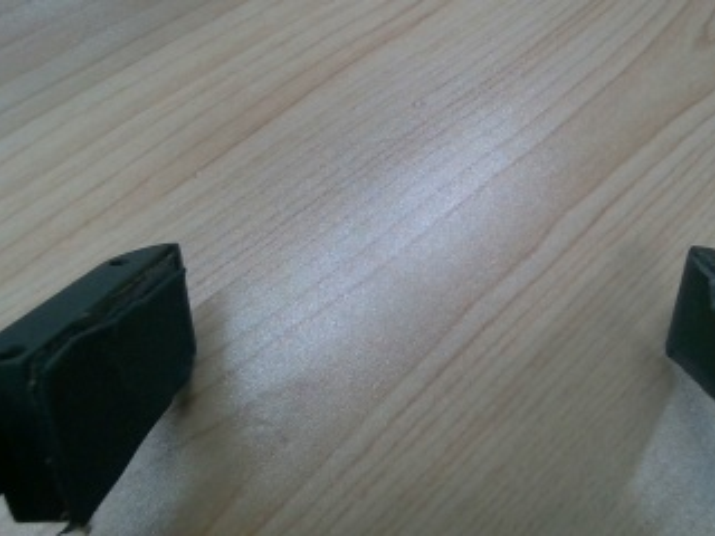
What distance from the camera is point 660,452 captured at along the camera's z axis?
0.090 m

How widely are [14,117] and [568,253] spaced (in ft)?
0.448

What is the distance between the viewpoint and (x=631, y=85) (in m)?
0.125

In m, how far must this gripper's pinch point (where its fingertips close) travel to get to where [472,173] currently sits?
0.027

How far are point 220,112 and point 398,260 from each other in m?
0.060

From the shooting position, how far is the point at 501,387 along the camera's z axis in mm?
95

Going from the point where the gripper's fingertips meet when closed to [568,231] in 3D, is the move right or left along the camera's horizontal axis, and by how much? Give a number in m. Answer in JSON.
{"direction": "right", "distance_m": 0.029}

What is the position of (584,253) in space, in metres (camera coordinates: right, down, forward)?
(0.052, -0.003, 0.106)

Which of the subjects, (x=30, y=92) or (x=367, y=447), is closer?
(x=367, y=447)

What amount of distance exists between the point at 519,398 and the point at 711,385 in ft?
0.109

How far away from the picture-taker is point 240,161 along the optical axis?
118 millimetres

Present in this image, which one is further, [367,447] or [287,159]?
[287,159]

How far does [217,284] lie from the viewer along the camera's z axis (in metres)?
0.106

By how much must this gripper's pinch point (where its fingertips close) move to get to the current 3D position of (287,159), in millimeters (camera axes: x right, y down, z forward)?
(-36, -28, 8)

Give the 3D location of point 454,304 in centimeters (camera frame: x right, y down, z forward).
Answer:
(2.1, 0.8, 10.3)

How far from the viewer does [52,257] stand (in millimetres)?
110

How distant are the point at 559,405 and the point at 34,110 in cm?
14.0

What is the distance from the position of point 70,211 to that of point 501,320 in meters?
0.099

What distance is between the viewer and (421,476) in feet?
0.294

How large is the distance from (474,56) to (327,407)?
100 mm

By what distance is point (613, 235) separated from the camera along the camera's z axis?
0.108 metres

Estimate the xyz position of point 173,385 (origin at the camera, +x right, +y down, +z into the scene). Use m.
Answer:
(-0.031, 0.020, 0.084)

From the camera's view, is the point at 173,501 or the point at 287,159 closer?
the point at 173,501

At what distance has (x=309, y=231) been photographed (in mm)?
110

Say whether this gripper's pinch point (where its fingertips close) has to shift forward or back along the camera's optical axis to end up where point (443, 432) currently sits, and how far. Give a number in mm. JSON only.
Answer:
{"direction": "back", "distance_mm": 18}
